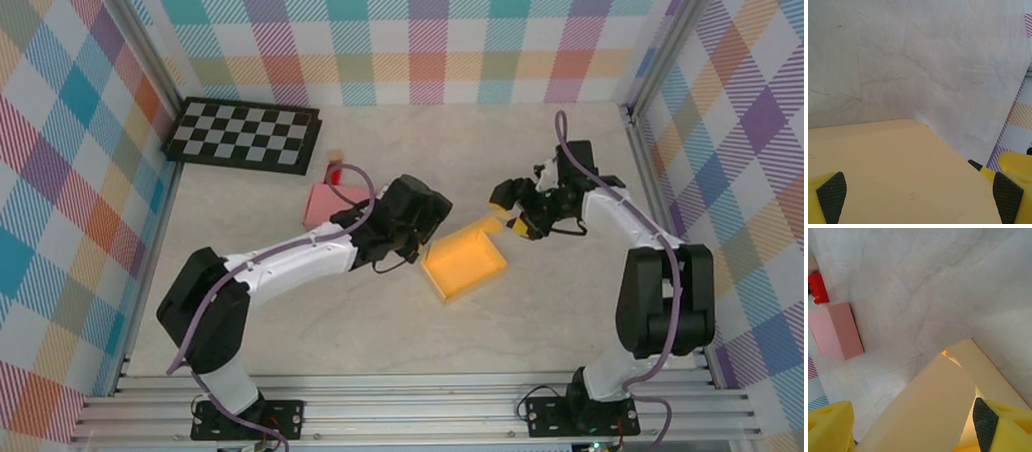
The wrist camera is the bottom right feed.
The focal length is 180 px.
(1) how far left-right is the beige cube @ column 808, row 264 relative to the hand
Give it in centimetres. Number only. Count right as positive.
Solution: -22.2
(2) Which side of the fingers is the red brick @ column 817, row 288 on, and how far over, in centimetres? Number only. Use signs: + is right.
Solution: -20.9
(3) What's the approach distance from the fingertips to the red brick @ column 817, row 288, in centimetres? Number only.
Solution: 34.0
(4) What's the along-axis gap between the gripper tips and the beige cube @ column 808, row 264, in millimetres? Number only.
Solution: 349
